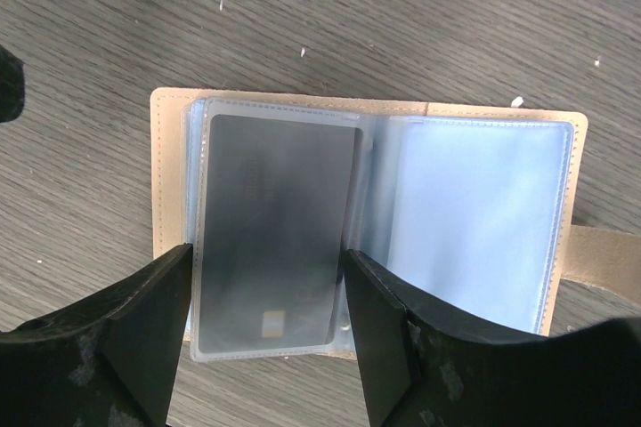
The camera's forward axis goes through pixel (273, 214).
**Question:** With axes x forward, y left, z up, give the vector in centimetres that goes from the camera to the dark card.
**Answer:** (13.6, -0.2, 1.8)

